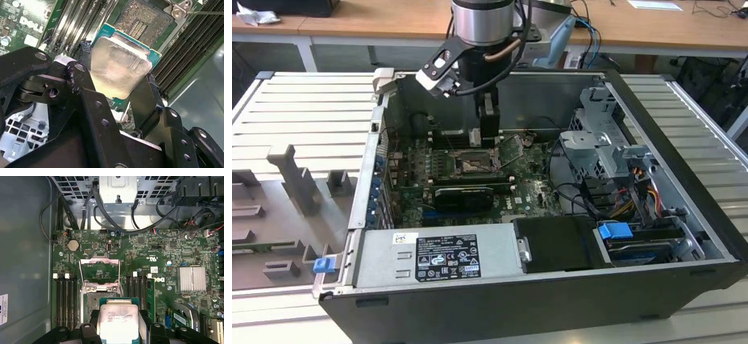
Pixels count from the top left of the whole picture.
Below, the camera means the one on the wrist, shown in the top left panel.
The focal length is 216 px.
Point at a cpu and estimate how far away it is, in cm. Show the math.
Position in the image: (121, 65)
Edges: (91, 50), (141, 79)
Apparent span = √((141 - 91)² + (79 - 50)²) = 58 px
Real span ≈ 4.1 cm
Distance from the camera = focal length × real span / apparent span = 216 × 4.1 / 58 = 15.3 cm
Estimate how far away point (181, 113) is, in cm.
25.3
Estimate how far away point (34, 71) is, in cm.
9.5
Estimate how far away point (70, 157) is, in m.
0.07
